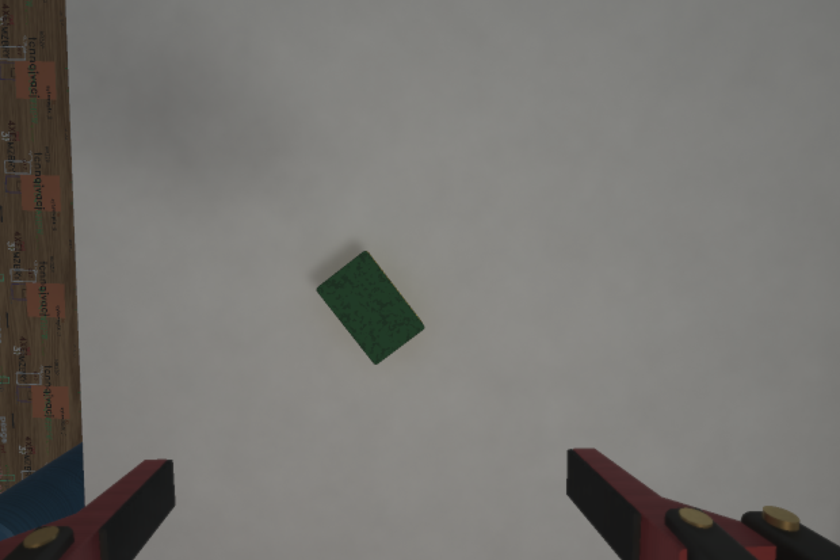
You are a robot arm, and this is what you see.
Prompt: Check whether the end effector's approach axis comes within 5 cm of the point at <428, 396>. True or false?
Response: False

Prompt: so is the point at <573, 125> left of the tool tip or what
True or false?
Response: False

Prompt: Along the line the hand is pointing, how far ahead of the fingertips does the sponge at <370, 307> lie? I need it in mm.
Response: Approx. 257 mm.

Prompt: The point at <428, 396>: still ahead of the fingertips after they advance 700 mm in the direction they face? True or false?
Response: False

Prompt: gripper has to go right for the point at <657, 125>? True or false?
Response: True

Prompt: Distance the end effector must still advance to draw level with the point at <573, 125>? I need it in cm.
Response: 27.7 cm forward.

